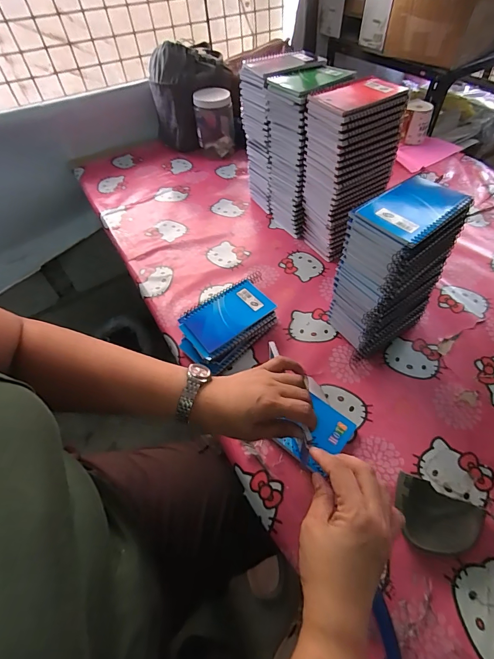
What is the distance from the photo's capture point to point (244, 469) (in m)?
0.458

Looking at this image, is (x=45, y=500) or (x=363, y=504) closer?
(x=45, y=500)

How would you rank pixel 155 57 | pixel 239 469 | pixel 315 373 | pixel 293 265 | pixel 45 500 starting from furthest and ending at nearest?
pixel 155 57 > pixel 293 265 > pixel 315 373 > pixel 239 469 > pixel 45 500

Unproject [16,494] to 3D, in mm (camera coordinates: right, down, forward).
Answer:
(-136, 96, 229)

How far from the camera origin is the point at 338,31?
1.046 m

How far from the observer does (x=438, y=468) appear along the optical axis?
1.436 feet

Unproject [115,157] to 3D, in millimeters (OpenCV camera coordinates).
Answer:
(-373, -497, 958)

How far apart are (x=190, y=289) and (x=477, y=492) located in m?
0.517

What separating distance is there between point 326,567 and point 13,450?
240 mm

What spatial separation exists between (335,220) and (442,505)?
44.2 centimetres

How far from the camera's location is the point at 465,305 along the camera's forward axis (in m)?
0.578

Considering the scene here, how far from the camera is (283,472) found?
451 mm

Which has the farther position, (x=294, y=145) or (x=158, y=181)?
(x=158, y=181)

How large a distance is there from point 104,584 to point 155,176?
867mm

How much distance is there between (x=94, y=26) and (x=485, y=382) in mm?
1137

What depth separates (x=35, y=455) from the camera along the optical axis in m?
0.257

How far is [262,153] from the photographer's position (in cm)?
67.9

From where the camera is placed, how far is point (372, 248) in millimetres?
409

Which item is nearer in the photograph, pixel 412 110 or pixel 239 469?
pixel 239 469

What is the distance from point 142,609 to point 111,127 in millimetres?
1066

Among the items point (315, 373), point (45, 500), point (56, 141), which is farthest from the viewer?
point (56, 141)

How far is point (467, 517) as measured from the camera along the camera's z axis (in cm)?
39.0

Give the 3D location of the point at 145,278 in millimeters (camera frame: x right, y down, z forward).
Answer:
(-194, -105, 675)
